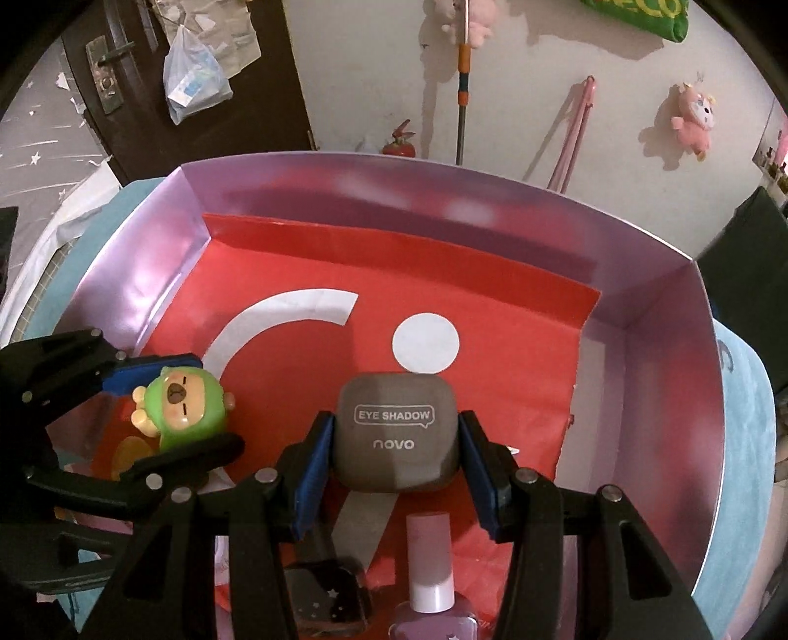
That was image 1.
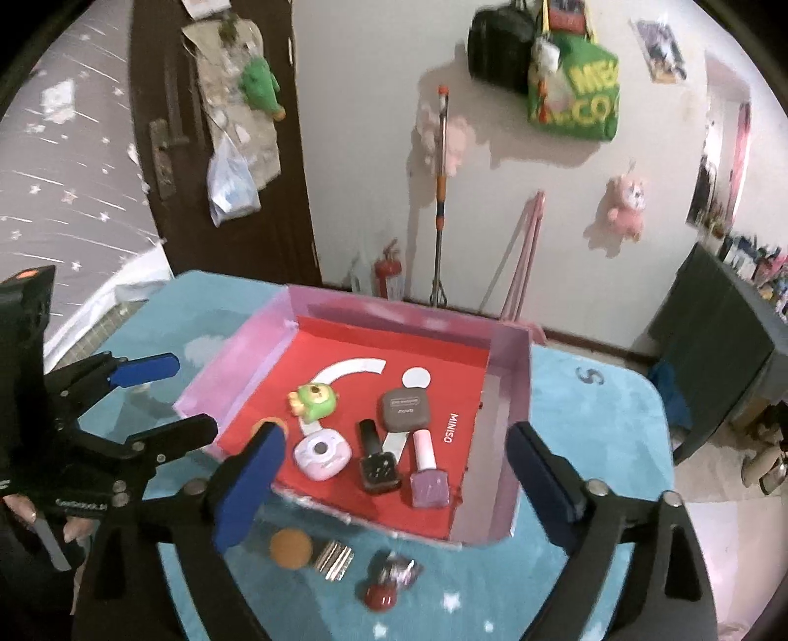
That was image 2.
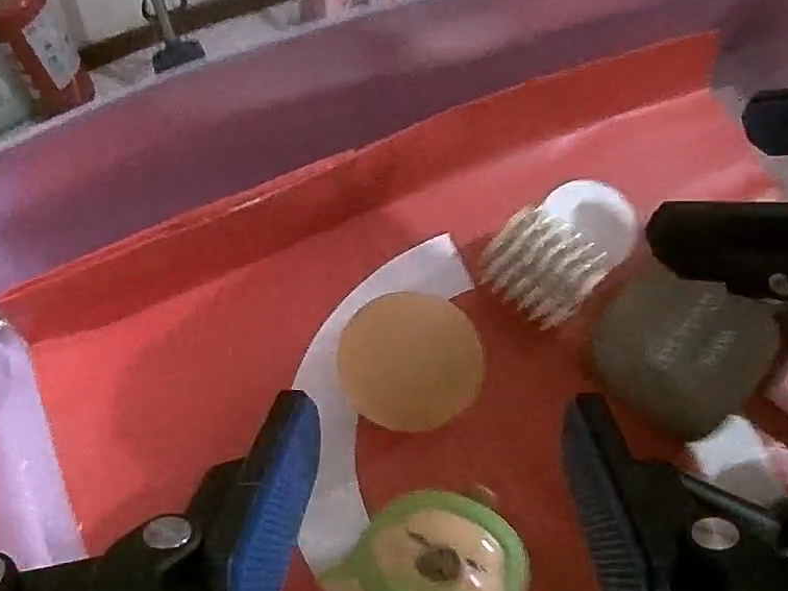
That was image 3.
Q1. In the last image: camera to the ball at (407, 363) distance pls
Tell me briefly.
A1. Roughly 6.4 in from the viewpoint.

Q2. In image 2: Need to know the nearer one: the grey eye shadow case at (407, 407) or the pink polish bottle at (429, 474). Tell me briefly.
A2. The pink polish bottle, it seems.

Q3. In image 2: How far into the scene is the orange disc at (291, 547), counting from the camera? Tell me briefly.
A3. Maybe 7.8 in.

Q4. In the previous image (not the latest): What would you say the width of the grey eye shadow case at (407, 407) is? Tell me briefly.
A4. Looks like 2.0 in.

